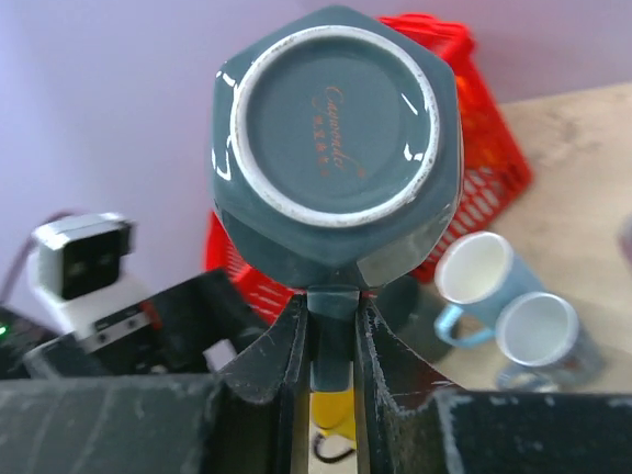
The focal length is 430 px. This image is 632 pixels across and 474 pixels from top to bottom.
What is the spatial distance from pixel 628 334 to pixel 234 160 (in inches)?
17.21

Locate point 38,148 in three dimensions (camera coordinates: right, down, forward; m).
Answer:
(-0.423, -0.135, 0.681)

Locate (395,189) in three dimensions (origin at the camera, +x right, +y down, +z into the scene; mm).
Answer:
(18, -10, 95)

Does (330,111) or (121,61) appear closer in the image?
(330,111)

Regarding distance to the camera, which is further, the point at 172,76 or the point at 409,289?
the point at 172,76

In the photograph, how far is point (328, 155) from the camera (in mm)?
96

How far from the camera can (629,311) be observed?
39.3 cm

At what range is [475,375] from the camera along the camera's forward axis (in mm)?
479

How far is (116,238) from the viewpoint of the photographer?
267 millimetres

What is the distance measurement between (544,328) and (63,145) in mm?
718

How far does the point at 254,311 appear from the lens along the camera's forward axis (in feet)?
1.023

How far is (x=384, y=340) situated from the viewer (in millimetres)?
99

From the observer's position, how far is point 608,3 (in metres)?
0.492

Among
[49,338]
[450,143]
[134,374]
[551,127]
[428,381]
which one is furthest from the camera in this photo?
[551,127]

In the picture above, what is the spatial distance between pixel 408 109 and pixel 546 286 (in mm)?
456

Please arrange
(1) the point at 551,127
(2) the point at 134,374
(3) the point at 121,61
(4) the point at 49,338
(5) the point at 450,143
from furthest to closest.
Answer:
1. (3) the point at 121,61
2. (1) the point at 551,127
3. (4) the point at 49,338
4. (2) the point at 134,374
5. (5) the point at 450,143

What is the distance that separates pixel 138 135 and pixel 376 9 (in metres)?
0.452

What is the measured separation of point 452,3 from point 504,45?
0.097m

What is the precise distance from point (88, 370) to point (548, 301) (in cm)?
35.8

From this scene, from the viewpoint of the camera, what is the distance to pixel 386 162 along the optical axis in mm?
96

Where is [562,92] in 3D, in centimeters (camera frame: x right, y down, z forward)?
(36.8, -21.6, 62.9)

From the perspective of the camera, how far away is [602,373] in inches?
14.94

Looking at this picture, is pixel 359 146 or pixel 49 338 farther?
pixel 49 338
